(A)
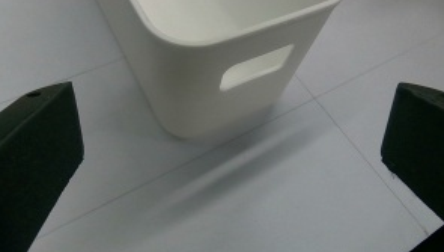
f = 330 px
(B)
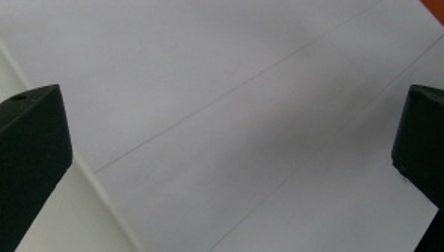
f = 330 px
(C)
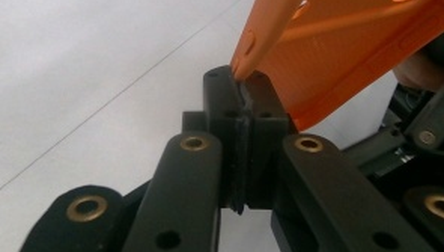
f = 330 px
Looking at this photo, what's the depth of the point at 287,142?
Approximately 0.082 meters.
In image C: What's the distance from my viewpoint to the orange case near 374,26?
About 0.134 meters from the camera.
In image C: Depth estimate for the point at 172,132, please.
Estimated at 0.244 meters.
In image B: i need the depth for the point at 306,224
Roughly 0.257 meters.
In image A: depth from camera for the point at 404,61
It's roughly 0.263 meters from the lens.
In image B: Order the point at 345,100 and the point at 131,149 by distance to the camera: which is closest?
The point at 131,149 is closer to the camera.
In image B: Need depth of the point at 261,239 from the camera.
About 0.240 meters from the camera.
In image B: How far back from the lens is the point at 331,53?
Estimated at 0.378 meters.
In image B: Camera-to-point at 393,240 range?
Maybe 0.272 meters.
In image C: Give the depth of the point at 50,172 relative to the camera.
0.196 meters, roughly.
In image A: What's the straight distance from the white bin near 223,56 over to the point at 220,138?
Estimated: 0.085 meters.
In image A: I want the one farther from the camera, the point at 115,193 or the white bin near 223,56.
The more distant is the point at 115,193.
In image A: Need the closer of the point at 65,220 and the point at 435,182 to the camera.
Looks like the point at 435,182.
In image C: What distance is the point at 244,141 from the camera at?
0.092 meters.
